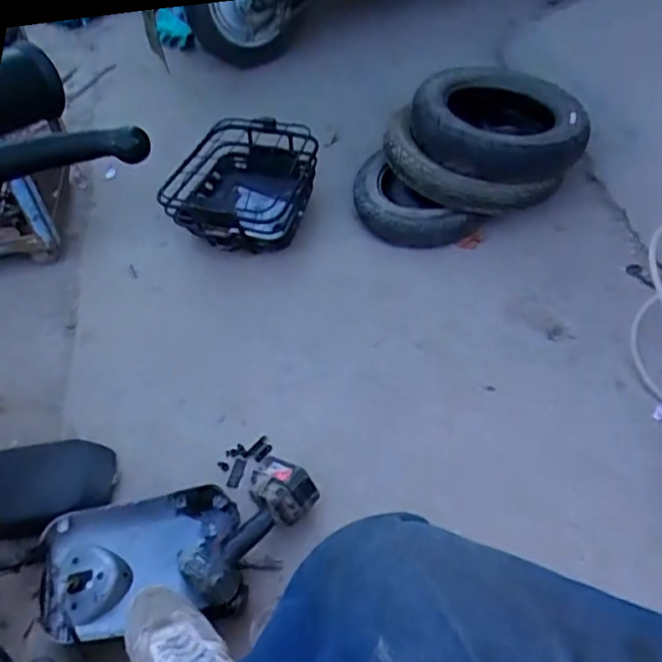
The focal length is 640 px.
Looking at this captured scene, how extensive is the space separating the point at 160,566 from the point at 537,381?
0.74m

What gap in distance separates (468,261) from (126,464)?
0.78 m

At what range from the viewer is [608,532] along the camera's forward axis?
1.06 meters

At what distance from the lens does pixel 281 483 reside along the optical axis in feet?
3.23

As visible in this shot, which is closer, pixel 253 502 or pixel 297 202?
pixel 253 502

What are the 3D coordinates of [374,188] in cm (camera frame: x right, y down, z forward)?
(9.1, -29.5, 132.7)

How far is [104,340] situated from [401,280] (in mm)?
612

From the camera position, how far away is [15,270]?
136.7 centimetres

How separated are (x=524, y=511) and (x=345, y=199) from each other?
0.72 m

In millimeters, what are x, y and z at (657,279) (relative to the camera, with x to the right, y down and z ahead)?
(636, -100, 1243)

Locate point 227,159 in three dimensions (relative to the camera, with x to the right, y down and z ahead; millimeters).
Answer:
(-223, -369, 1375)

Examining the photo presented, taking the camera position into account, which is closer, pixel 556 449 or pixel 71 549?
pixel 71 549

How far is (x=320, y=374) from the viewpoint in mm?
1256

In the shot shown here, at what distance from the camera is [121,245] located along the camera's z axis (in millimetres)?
1405

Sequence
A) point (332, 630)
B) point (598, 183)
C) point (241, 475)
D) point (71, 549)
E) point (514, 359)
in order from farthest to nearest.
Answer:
point (598, 183) > point (514, 359) > point (241, 475) > point (71, 549) > point (332, 630)

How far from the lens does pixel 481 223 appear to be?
4.317 feet

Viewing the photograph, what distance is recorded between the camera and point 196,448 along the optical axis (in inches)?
45.28

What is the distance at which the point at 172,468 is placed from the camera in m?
1.13

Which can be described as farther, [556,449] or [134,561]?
[556,449]

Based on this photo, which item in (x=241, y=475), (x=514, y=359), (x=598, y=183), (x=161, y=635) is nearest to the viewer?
(x=161, y=635)

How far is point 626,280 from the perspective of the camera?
1.32 metres

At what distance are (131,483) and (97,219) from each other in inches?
26.48

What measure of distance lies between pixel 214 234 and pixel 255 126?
0.24 m
